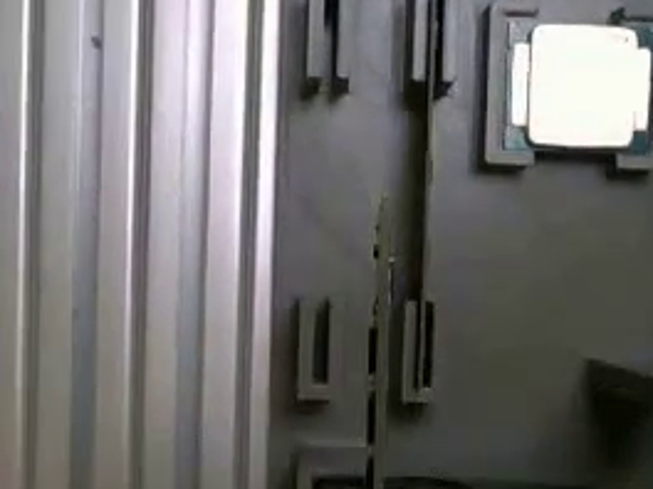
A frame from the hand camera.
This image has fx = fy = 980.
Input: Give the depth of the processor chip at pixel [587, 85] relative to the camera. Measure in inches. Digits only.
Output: 13.9
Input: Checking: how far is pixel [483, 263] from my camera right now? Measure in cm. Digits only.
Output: 36.1
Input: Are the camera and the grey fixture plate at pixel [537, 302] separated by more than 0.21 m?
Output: Yes
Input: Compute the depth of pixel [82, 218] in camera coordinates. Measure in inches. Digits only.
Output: 14.2
